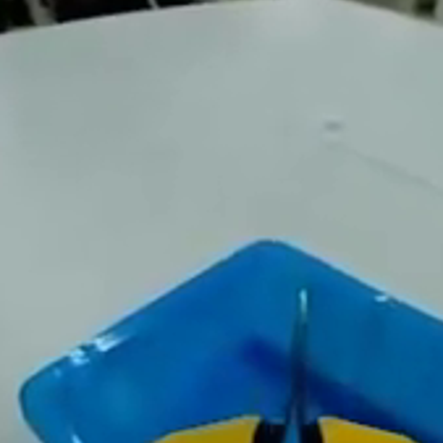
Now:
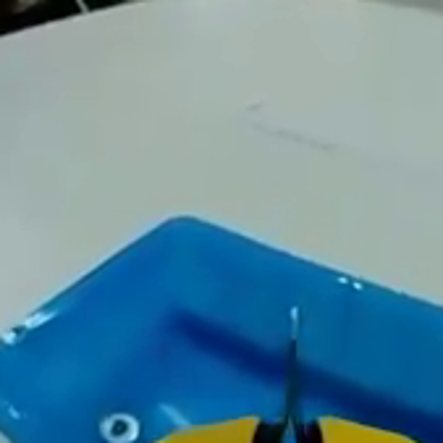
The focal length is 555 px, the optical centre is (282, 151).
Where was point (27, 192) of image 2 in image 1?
[94, 190]
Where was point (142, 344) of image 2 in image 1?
[213, 372]
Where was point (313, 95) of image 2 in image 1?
[393, 121]
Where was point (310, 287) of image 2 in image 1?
[399, 329]
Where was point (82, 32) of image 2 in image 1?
[154, 28]
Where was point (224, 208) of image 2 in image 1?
[302, 232]
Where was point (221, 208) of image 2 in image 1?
[299, 231]
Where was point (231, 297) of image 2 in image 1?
[316, 334]
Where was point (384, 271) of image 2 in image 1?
out of view
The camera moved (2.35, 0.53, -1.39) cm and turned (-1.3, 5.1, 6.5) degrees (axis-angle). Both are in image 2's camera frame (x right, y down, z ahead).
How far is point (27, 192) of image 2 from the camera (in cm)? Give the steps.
In image 1: (94, 190)
Lens distortion: too large to triangulate
Depth by eye ≈ 35.0 cm
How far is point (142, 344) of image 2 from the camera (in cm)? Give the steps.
In image 1: (213, 372)
Lens distortion: too large to triangulate
Depth by eye ≈ 22.4 cm
